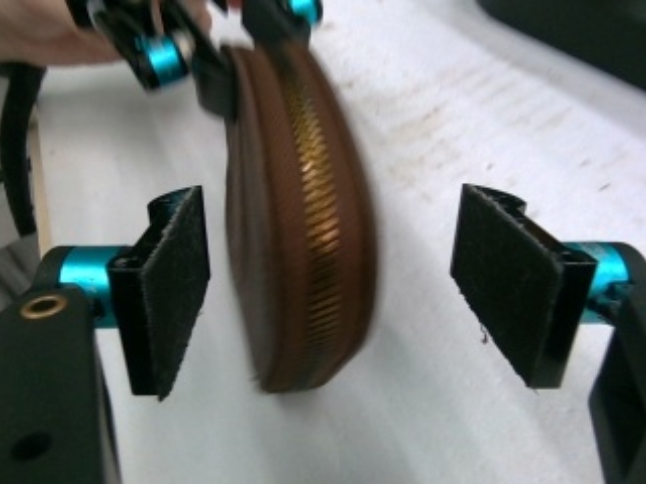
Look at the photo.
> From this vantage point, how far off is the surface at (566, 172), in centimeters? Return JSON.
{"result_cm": 19.1}
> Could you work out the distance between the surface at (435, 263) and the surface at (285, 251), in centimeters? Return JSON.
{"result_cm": 9.1}
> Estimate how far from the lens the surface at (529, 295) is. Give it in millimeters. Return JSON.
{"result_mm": 83}
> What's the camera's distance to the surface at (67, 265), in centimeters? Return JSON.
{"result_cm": 8.0}
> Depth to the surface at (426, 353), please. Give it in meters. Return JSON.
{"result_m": 0.151}
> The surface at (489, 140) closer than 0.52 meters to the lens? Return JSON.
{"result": true}
